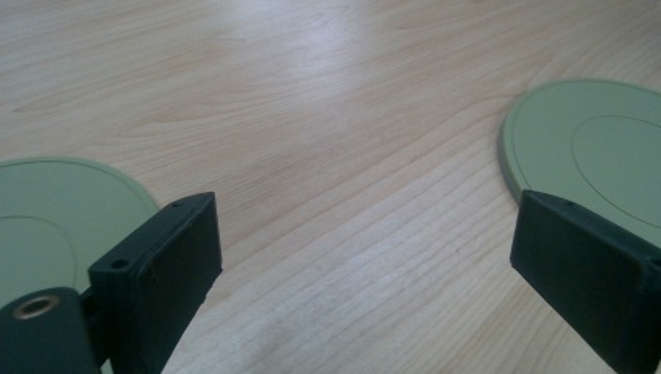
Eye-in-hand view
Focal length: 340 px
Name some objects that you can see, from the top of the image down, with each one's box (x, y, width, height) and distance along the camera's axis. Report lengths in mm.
1. green round coaster: [499, 79, 162, 169], 194 mm
2. green round coaster: [0, 157, 157, 148], 165 mm

